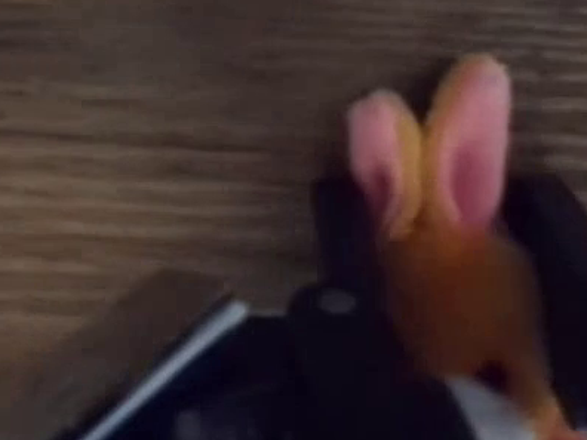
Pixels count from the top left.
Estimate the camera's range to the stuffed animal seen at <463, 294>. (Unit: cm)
13.4 centimetres.
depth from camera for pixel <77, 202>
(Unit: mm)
172 millimetres.
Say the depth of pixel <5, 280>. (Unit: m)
0.176 metres.
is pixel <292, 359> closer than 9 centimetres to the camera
Nope.
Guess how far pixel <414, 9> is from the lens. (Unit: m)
0.164 metres.
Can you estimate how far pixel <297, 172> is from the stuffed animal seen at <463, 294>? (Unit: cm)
4.6 centimetres.
